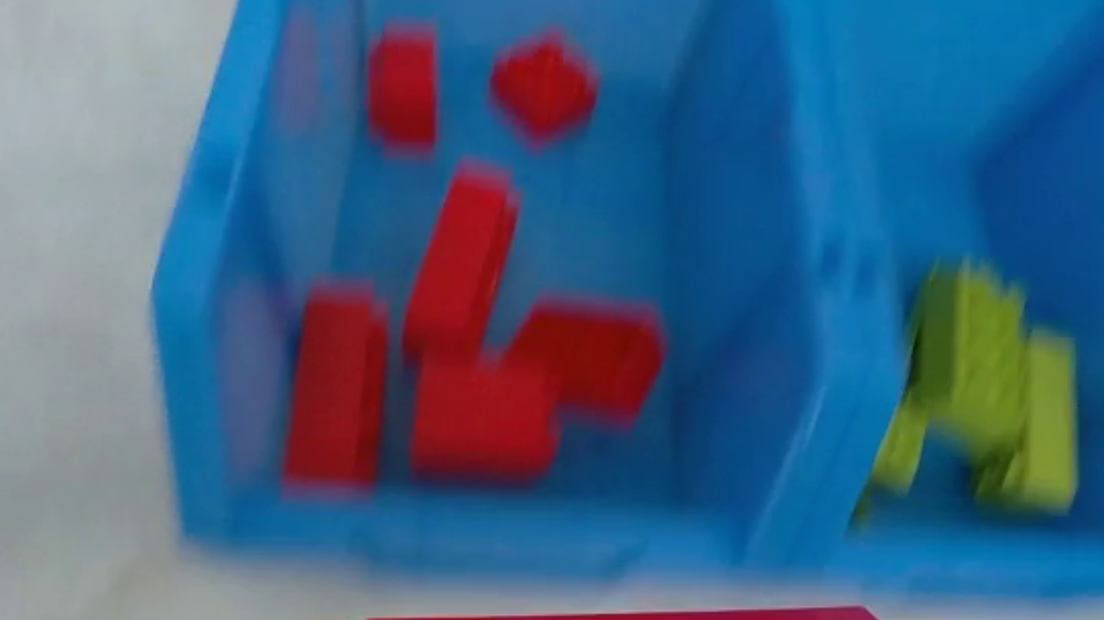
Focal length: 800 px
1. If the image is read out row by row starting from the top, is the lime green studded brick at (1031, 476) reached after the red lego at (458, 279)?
yes
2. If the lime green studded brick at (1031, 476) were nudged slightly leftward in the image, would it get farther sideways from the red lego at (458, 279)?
no
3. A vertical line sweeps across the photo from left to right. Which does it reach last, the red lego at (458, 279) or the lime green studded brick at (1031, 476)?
the lime green studded brick
